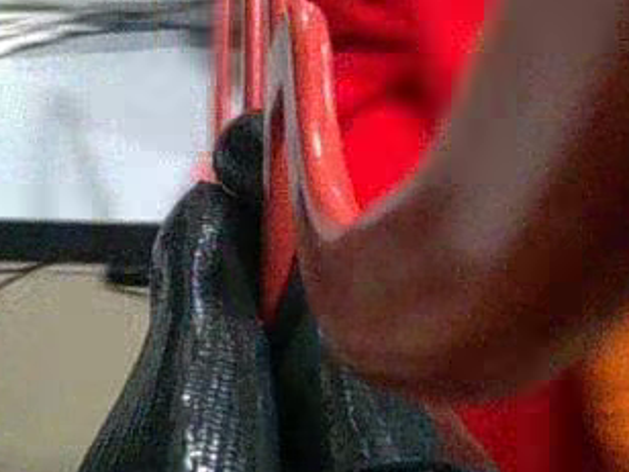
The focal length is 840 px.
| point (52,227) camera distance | 24.7 centimetres |
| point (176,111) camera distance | 31.9 centimetres |
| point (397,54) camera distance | 25.5 centimetres |
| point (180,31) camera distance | 39.0 centimetres |
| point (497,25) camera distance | 5.6 centimetres |
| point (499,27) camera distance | 5.5 centimetres |
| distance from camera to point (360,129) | 23.8 centimetres |
